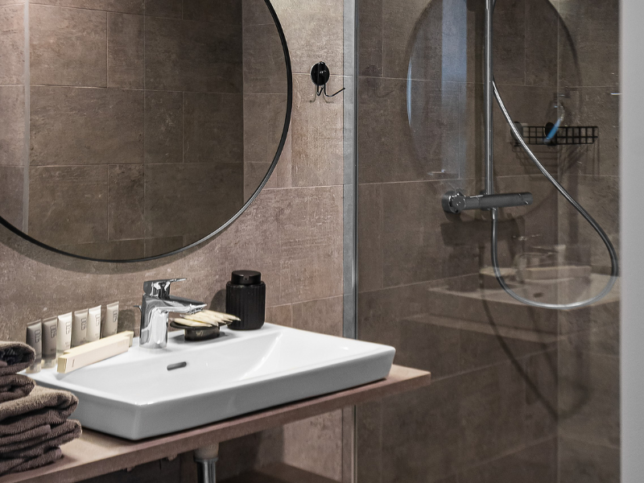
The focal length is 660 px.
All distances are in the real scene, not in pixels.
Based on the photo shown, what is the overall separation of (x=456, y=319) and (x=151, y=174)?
89 centimetres

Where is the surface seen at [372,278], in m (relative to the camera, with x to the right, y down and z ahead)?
(0.16, 0.12, 2.06)

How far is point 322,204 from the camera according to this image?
202 cm

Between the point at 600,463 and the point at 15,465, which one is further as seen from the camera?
the point at 600,463

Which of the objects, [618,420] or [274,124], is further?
[274,124]

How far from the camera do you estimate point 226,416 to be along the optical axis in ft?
3.94

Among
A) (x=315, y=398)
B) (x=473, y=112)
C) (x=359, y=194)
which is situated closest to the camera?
(x=315, y=398)

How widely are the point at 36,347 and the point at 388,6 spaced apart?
53.0 inches

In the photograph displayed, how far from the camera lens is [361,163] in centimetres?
207

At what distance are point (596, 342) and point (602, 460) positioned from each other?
27 centimetres

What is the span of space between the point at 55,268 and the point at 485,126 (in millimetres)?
1095

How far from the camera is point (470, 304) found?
1.78 metres

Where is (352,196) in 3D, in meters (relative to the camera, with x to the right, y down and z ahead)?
(0.10, -0.14, 2.09)

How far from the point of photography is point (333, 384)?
137 cm

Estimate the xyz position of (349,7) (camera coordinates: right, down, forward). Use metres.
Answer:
(0.09, -0.72, 2.05)

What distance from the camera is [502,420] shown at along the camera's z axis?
5.56 feet

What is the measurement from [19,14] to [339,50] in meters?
0.96

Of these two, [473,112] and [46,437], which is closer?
[46,437]

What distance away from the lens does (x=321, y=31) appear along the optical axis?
1.98m

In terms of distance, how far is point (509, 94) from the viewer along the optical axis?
1.63 meters

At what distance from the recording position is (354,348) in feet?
5.10

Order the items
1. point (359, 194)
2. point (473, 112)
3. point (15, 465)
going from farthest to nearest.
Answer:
1. point (359, 194)
2. point (473, 112)
3. point (15, 465)

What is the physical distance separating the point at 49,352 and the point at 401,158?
3.62ft
